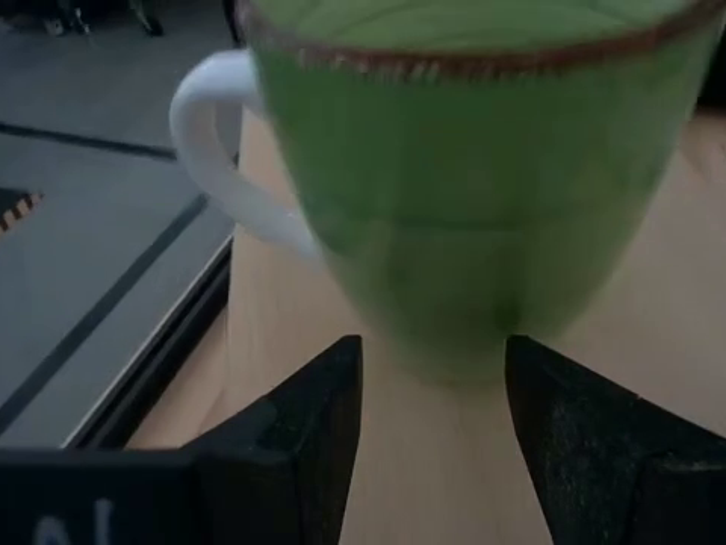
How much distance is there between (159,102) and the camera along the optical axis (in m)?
2.42

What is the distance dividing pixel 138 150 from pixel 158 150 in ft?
0.30

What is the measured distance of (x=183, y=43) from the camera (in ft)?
9.44

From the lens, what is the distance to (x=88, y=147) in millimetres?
2203

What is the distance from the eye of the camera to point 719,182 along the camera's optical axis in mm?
388

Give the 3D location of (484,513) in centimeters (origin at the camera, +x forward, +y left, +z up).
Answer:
(10.9, -2.8, -5.5)

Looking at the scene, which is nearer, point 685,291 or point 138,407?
point 685,291

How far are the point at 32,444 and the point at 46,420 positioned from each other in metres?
0.06

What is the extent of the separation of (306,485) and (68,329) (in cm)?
167.8

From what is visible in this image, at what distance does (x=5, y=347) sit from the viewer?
58.25 inches

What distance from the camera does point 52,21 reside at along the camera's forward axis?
10.737 feet

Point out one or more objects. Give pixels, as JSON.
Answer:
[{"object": "mug", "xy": [471, 180]}]

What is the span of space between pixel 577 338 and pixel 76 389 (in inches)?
58.57

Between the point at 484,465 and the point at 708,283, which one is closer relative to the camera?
the point at 484,465

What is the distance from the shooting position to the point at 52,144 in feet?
7.41

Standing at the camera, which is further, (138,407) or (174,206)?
(174,206)

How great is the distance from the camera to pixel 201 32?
2956 millimetres

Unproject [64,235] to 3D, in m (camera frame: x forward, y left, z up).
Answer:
(1.800, 1.052, 0.130)
